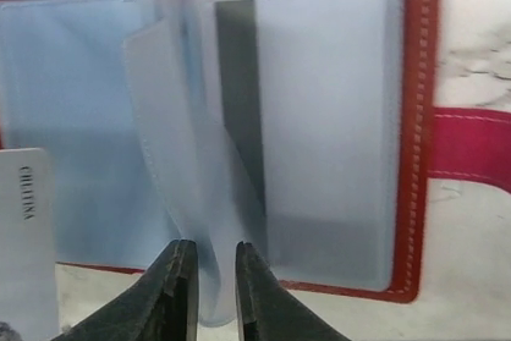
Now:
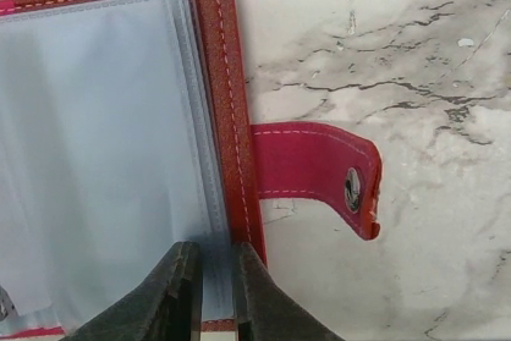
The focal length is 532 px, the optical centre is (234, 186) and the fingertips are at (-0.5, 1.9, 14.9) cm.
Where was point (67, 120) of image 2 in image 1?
[265, 84]
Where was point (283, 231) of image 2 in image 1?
[445, 212]
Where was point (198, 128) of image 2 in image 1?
[385, 105]
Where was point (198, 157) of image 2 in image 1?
[380, 131]
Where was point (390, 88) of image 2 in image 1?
out of view
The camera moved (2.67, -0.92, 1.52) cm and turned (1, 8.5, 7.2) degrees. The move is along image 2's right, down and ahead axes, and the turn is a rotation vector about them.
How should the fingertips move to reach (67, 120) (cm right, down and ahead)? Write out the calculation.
Same point in image 1: (265, 84)
Lens distortion: small
With the camera's turn undone = (265, 84) rotated by (-1, -8.5, -7.2) degrees = (174, 95)
Parallax in x = 174 - 67 = 107 px
Pixels from centre = 174 - 234 = -60 px
Depth = (focal length * move right - pixels from centre * move ahead) / parallax = (532 * 2.67 - (-60) * 1.52) / 107 = (1420.44 - (-91.2)) / 107 = 1511.64 / 107 = 14.1 cm
Right of the camera = (x - centre x) * depth / focal length = (67 - 234) * 14.1 / 532 = -4.4 cm
Down from the camera = (y - centre y) * depth / focal length = (120 - 186) * 14.1 / 532 = -1.7 cm
From the fingertips = (right, down, depth) - fingertips = (-4.4, -1.7, 14.1) - (-0.5, 1.9, 14.9) = (-3.9, -3.6, -0.8) cm
Between the fingers? no
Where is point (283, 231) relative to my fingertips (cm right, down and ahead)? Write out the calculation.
Same point in image 1: (445, 212)
Lens distortion: small
With the camera's turn undone = (445, 212) rotated by (-1, -8.5, -7.2) degrees = (360, 199)
Parallax in x = 360 - 283 = 77 px
Pixels from centre = 360 - 234 = 126 px
Depth = (focal length * move right - pixels from centre * move ahead) / parallax = (532 * 2.67 - 126 * 1.52) / 77 = (1420.44 - 191.52) / 77 = 1228.92 / 77 = 16.0 cm
Right of the camera = (x - centre x) * depth / focal length = (283 - 234) * 16.0 / 532 = 1.5 cm
Down from the camera = (y - centre y) * depth / focal length = (231 - 186) * 16.0 / 532 = 1.4 cm
From the fingertips = (right, down, depth) - fingertips = (1.5, 1.4, 16.0) - (-0.5, 1.9, 14.9) = (2.0, -0.5, 1.1) cm
Between the fingers? maybe
